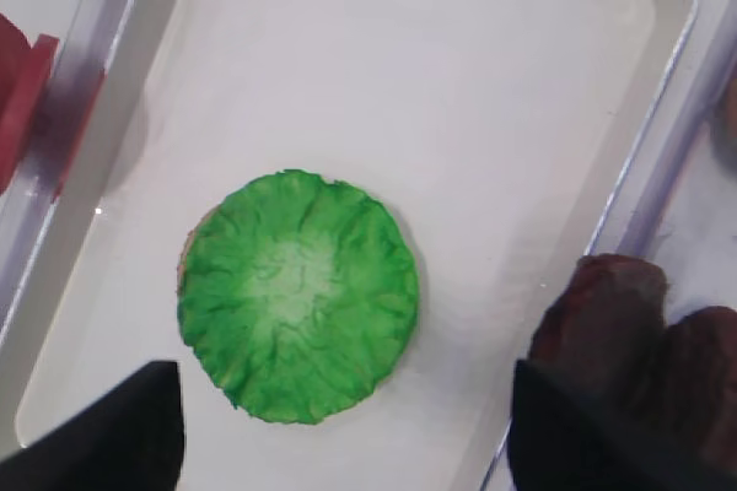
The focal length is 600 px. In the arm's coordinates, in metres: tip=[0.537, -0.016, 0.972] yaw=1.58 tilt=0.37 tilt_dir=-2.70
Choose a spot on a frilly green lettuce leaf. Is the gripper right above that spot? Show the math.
Frilly green lettuce leaf: pixel (300, 295)
Spot straight below the gripper: (398, 312)
Offset right in the picture ≈ -0.049 m
Offset up in the picture ≈ 0.008 m
Picture right, in the arm's axes = (cos(yaw), sin(yaw)) = (cos(1.58), sin(1.58)) = (-0.009, 1.000)
Picture up, in the arm's axes = (-sin(yaw), cos(yaw)) = (-1.000, -0.009)
Move = offset right × picture right + offset up × picture up = -0.049 × (-0.009, 1.000) + 0.008 × (-1.000, -0.009) = (-0.008, -0.049) m
Target = tip + move = (0.537, -0.016) + (-0.008, -0.049) = (0.529, -0.065) m
Distance to move = √((-0.008)² + (-0.049)²) = 0.050 m
Lined up (within 0.02 m)? 0.050 ≥ 0.02, so no
